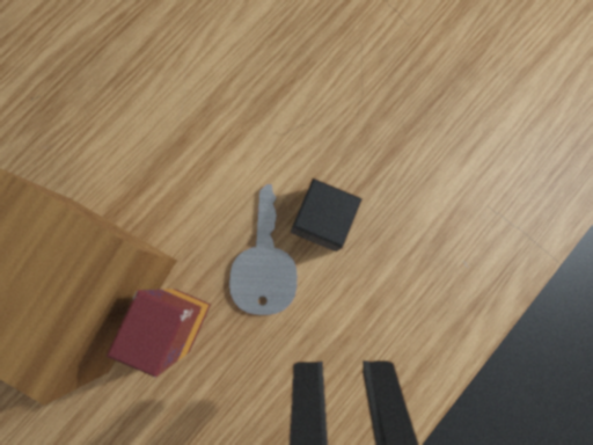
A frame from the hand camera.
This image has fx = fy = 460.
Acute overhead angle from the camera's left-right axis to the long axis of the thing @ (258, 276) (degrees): 87
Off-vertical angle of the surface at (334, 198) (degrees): 90
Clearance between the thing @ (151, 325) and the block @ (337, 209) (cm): 4.4
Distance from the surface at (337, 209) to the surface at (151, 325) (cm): 8.1
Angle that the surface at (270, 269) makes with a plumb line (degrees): 90
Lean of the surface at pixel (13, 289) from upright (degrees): 90
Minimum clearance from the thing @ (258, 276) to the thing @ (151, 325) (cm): 0.9
